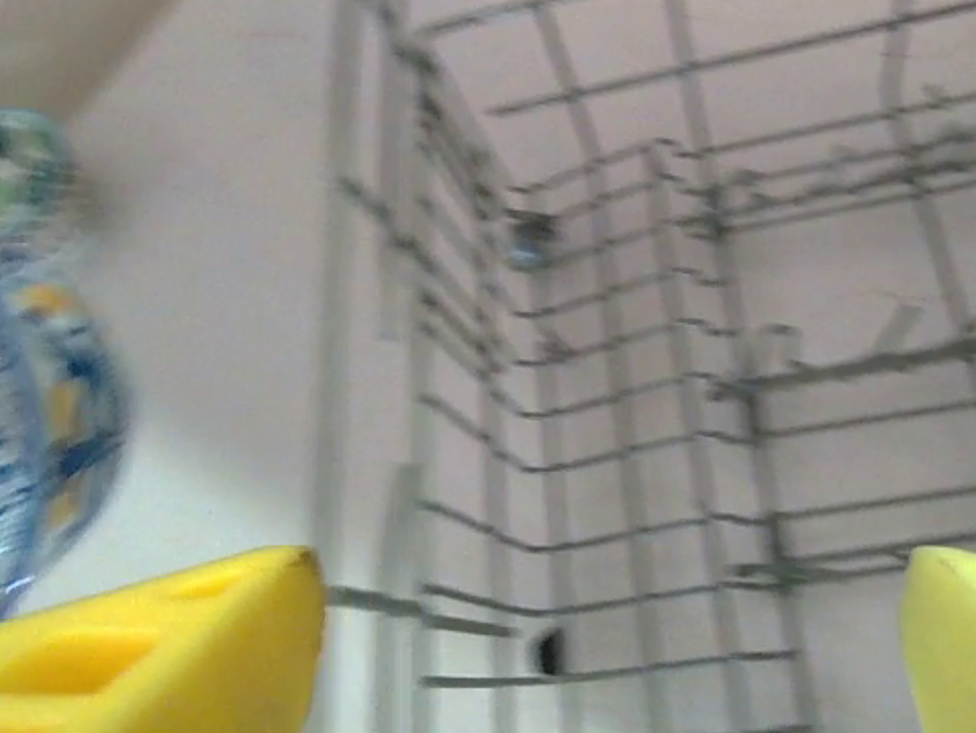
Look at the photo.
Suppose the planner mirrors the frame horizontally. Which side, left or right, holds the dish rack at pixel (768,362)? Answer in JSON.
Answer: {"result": "left"}
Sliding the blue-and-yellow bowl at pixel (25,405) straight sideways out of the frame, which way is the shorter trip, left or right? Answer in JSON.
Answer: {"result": "left"}
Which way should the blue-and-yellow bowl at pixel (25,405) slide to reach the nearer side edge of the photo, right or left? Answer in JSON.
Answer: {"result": "left"}
